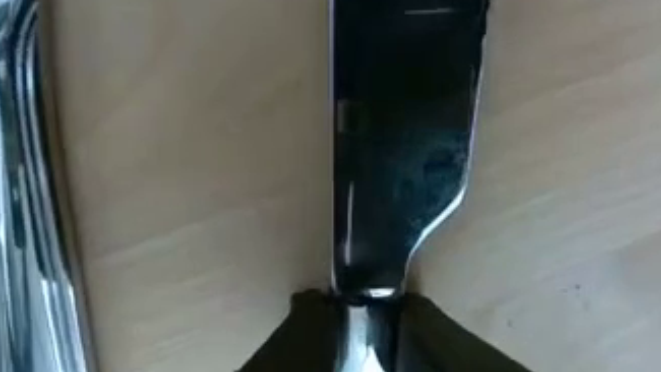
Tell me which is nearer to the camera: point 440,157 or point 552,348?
point 440,157

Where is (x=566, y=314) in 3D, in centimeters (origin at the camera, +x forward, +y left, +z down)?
(10.2, -3.6, 2.0)

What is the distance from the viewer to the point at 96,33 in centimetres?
7.6

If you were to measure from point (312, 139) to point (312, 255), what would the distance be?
0.02m

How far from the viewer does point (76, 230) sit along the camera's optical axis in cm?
8.6

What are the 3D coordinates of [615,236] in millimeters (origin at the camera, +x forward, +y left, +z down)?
(97, -40, 7)

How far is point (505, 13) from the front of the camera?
79mm

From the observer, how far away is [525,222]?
94 mm

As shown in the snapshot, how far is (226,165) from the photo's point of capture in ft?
0.28

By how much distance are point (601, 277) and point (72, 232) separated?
0.249ft

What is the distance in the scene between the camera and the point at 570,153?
9.0 cm

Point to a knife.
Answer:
(407, 82)

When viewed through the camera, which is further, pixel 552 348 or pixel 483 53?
pixel 552 348

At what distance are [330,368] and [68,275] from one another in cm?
3.8

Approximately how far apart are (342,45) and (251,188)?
0.02 meters

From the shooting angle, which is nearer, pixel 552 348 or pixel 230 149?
pixel 230 149

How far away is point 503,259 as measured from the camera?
0.10 m

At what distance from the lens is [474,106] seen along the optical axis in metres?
0.08
